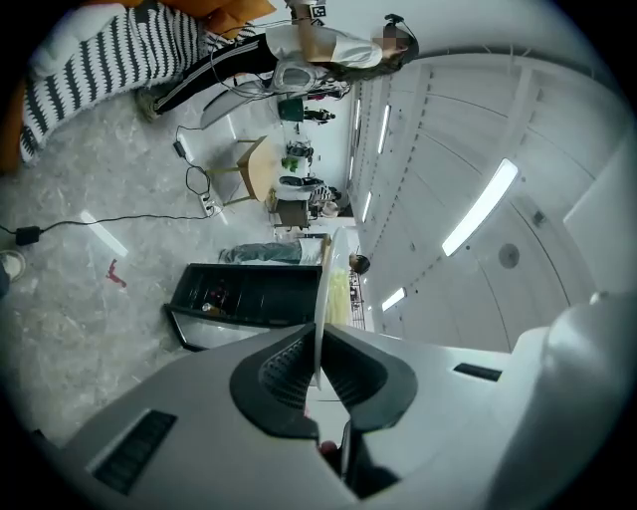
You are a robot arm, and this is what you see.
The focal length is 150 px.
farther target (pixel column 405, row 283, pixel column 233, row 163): pixel column 405, row 283
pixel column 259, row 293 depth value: 0.89 m
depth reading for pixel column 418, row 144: 2.07 m
